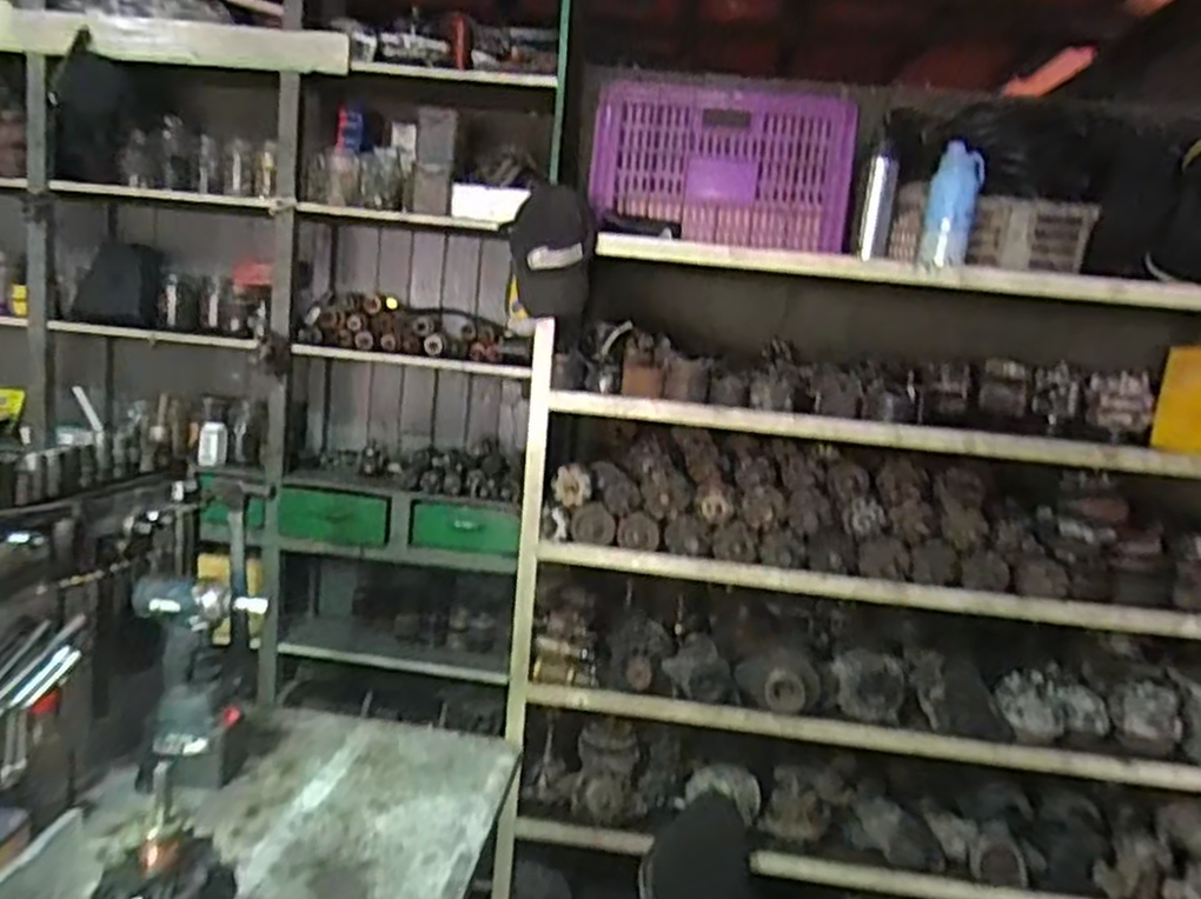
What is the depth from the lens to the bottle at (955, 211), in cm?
159.3
